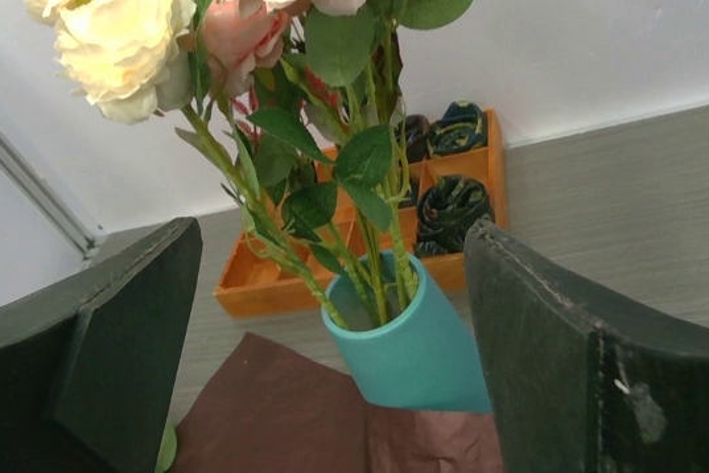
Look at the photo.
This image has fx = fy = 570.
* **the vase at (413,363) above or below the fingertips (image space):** Below.
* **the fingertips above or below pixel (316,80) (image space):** Below.
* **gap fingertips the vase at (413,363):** 21.5 cm.
